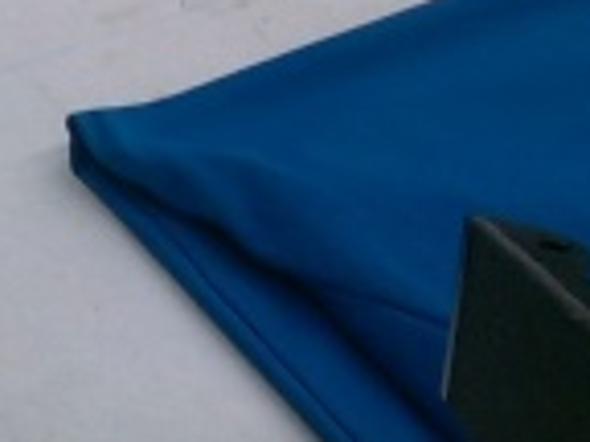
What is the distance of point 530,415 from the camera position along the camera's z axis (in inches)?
3.78

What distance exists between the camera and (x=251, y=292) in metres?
0.19

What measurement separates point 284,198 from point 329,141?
0.04 meters

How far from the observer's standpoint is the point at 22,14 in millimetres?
251

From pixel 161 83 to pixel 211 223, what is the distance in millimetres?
60

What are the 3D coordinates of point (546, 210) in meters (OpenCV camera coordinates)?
(0.059, -0.002, 0.228)

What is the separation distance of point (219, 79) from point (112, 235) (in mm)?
62

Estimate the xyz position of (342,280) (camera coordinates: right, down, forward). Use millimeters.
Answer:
(9, 12, 185)

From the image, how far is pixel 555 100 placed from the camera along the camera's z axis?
26.3 cm

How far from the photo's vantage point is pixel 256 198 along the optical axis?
19.5 cm

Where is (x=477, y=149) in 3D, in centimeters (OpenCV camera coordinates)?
(4.5, -1.8, 24.1)

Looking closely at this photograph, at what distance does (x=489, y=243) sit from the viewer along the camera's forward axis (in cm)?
10.7

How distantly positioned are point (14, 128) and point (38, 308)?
0.06 m

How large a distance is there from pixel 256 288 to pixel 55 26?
0.11 meters

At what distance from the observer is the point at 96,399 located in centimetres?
16.5

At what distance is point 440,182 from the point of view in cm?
22.7

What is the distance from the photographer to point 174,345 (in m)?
0.18

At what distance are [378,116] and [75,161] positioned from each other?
0.268 feet
